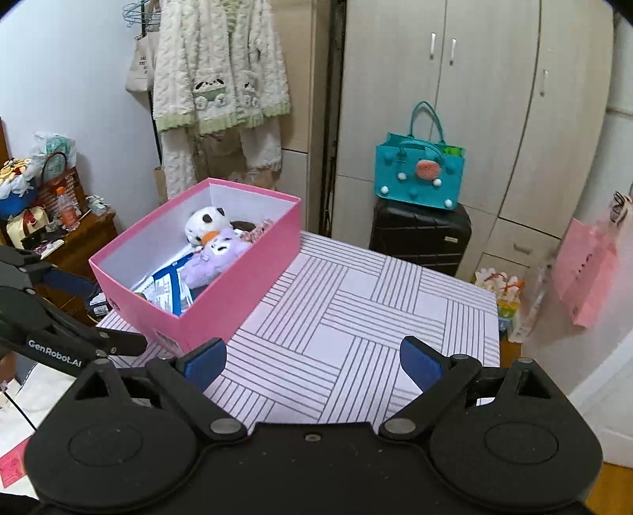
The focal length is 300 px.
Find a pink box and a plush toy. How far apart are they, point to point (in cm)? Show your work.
Pink box: pixel (135, 254), depth ≈ 39.6 cm
Plush toy: pixel (218, 254), depth ≈ 37.1 cm
Offset across the image ≈ 15.1 cm
Depth offset = 39.6 - 37.1 = 2.5 cm
Total distance = √(offset across the image² + depth offset²) = √(15.1² + 2.5²) = 15.3 cm
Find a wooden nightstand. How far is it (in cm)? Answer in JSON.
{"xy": [95, 231], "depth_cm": 85.0}
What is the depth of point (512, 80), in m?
0.657
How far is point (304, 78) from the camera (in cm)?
101.3
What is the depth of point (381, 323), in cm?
40.7
